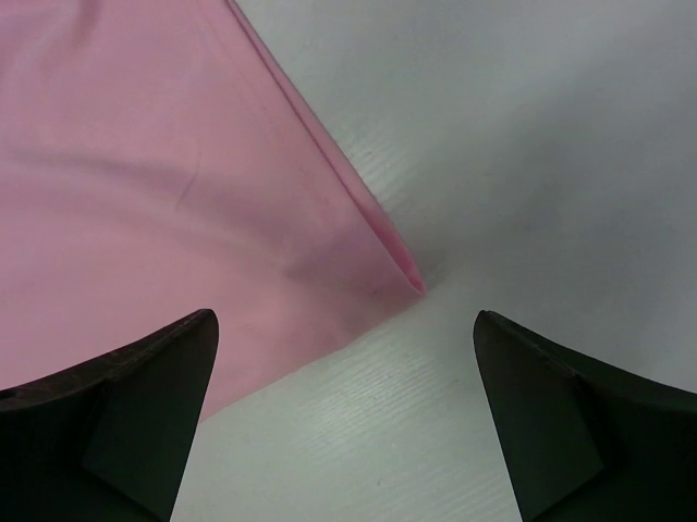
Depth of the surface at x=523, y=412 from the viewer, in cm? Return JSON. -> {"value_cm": 10.6}
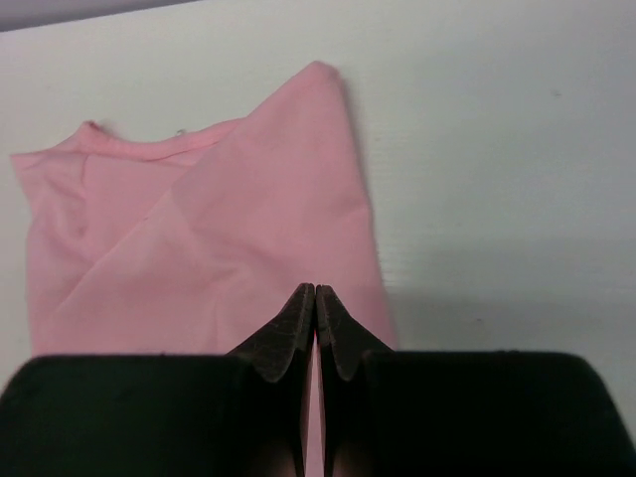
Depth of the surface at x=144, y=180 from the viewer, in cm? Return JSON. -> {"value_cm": 25.6}
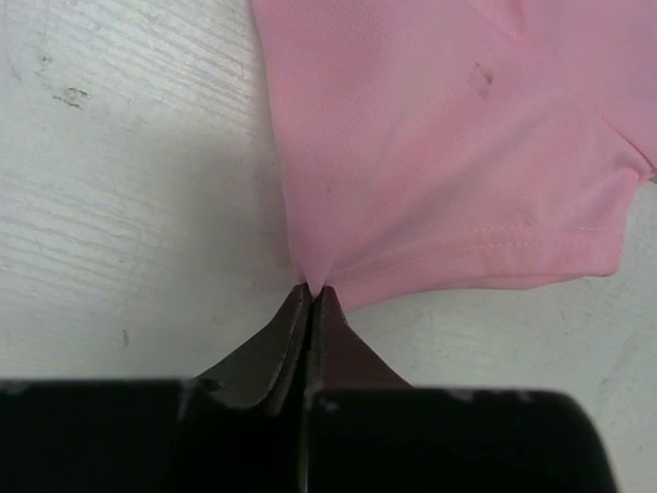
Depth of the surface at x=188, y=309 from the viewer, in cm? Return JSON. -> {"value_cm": 16.6}
